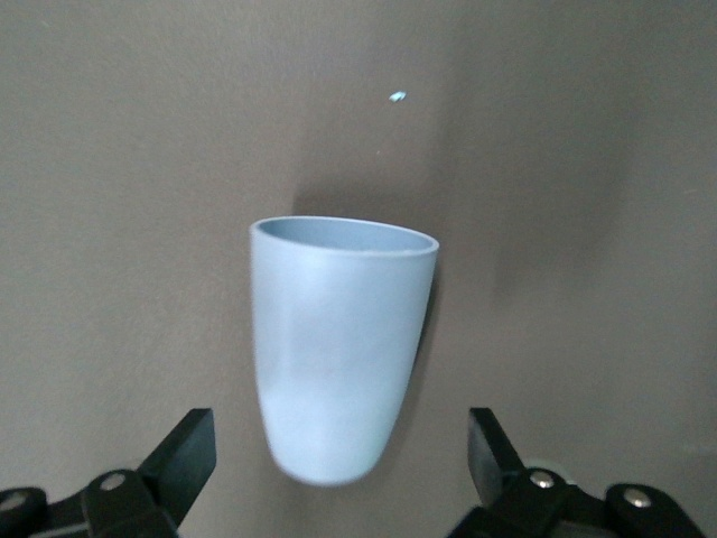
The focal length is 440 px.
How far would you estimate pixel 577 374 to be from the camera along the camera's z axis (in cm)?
24.2

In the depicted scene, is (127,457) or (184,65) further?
(127,457)

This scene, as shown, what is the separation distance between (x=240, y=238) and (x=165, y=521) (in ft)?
0.488

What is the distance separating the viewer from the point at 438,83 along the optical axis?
8.39 inches

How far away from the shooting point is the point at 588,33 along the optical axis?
0.704 feet

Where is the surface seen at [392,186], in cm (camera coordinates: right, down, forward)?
(1.6, -4.2, 21.9)

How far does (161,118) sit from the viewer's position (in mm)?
206

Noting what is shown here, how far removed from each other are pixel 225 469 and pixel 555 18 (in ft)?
0.948

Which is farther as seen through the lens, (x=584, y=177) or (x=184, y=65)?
(x=584, y=177)

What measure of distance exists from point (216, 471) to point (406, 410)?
0.108 meters

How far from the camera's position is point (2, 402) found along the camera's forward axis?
220 mm

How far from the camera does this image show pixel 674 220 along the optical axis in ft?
0.764

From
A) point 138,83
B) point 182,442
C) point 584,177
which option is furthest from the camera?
point 584,177

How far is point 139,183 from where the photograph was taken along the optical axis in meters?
0.209

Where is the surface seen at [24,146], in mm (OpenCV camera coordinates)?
(-159, -59, 203)

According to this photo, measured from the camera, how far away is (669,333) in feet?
0.795

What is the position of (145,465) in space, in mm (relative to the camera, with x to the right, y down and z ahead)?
(-59, 53, 116)

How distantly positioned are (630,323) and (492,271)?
86mm

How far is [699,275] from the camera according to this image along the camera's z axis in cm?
23.9

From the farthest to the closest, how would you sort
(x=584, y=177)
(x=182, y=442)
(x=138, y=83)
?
1. (x=584, y=177)
2. (x=138, y=83)
3. (x=182, y=442)

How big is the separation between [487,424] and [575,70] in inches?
7.23

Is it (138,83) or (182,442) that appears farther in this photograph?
(138,83)

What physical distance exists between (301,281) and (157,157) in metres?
0.103
